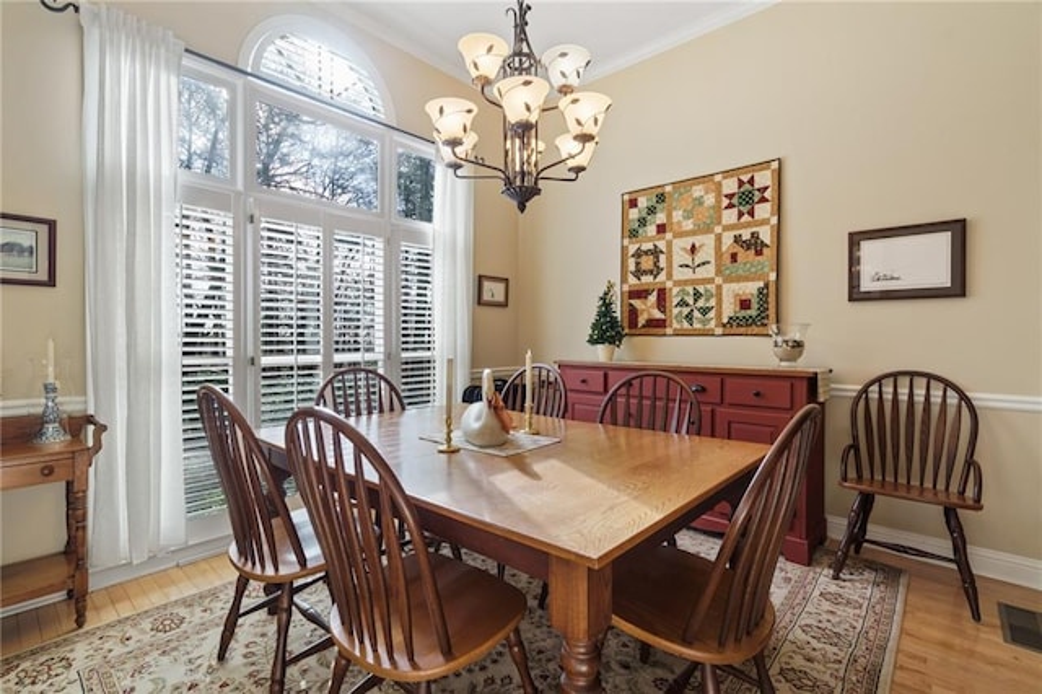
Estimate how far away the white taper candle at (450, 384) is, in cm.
162.7
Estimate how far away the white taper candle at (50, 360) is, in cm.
202.7
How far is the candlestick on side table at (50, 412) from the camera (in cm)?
201.4
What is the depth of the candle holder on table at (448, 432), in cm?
168.8
